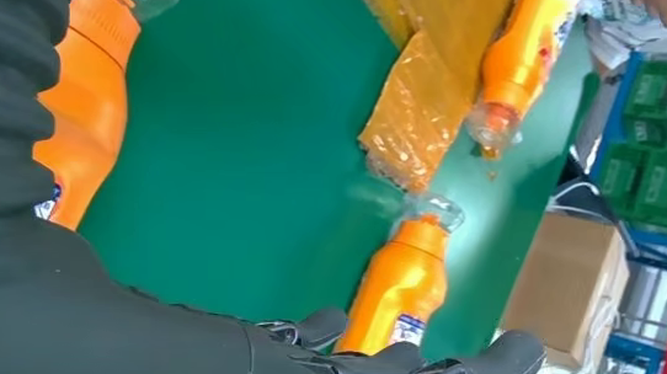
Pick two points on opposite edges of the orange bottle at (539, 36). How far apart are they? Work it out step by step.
True size ≈ 6.5 cm
Edges: (507, 22), (561, 46)
Size in pixels = √((561 − 507)² + (46 − 22)²) = 59 px
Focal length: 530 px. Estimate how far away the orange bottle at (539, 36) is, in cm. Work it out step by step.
Distance from the camera = focal length × true size / size in pixels = 530 × 6.5 / 59 = 58.4 cm
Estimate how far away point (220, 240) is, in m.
0.37
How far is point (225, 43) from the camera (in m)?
0.34
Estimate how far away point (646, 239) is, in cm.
246.5
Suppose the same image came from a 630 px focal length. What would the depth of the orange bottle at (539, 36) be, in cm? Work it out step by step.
Distance from the camera = focal length × true size / size in pixels = 630 × 6.5 / 59 = 69.4 cm
